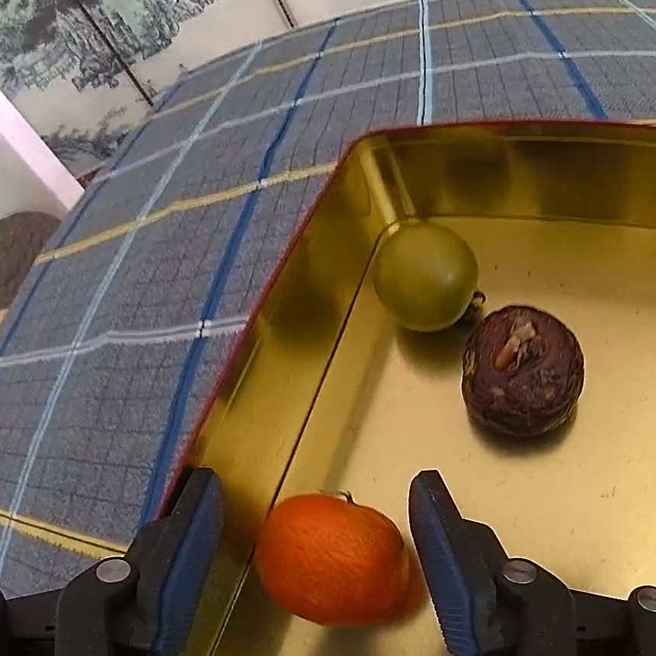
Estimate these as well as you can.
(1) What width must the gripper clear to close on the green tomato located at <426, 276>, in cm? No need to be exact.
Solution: 4 centimetres
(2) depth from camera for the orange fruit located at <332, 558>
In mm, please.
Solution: 109 millimetres
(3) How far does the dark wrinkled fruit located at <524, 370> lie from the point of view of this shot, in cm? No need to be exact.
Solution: 12 centimetres
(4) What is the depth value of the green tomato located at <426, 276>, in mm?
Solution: 146 millimetres
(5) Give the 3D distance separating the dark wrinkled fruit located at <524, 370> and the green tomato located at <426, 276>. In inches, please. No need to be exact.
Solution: 2 inches
